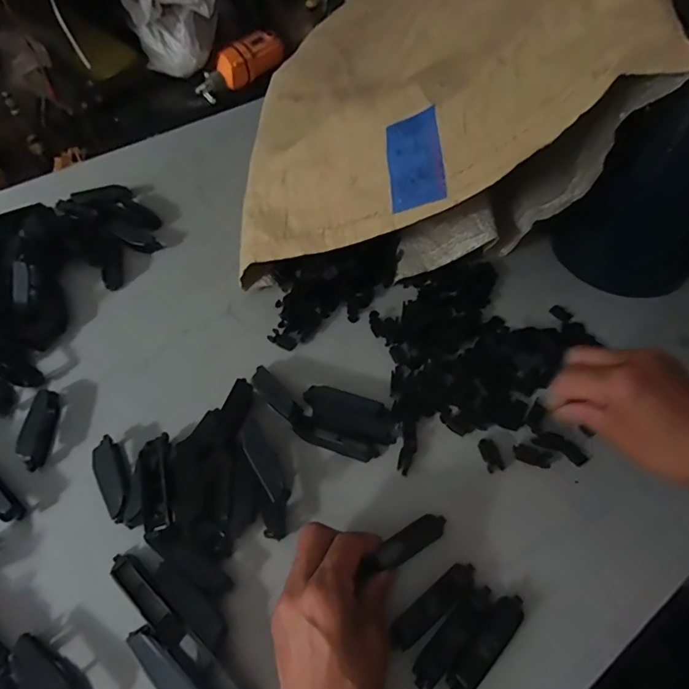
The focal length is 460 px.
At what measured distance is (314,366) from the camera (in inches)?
17.48

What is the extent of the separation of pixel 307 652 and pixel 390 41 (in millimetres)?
647

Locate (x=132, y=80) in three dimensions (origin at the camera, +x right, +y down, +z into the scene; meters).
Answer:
(-0.708, -0.885, 1.548)

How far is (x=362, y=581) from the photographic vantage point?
12.79 inches

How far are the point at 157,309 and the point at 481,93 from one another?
0.373 meters

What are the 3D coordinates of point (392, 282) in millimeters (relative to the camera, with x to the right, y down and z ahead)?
(52, -67, 503)

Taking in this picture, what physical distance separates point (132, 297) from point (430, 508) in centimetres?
37.2

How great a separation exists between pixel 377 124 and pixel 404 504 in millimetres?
352

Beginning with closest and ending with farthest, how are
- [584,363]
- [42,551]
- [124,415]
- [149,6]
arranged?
[584,363] < [42,551] < [124,415] < [149,6]

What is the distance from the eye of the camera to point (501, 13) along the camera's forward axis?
1.414 feet

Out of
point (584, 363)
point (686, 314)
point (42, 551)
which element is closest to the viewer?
point (584, 363)

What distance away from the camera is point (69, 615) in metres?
0.328

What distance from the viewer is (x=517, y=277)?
0.508m

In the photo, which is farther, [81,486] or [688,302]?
[688,302]

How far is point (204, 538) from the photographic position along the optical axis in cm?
33.8

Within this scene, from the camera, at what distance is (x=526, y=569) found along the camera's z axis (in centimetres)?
33.8

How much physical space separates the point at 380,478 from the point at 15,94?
179.3cm

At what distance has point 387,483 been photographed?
37.6 cm

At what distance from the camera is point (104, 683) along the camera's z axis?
0.305 meters

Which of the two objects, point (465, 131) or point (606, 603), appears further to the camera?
point (465, 131)

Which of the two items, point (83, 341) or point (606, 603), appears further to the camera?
point (83, 341)

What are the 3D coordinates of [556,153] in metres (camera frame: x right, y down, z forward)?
(0.209, -0.189, 0.456)

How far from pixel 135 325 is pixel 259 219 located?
169 millimetres
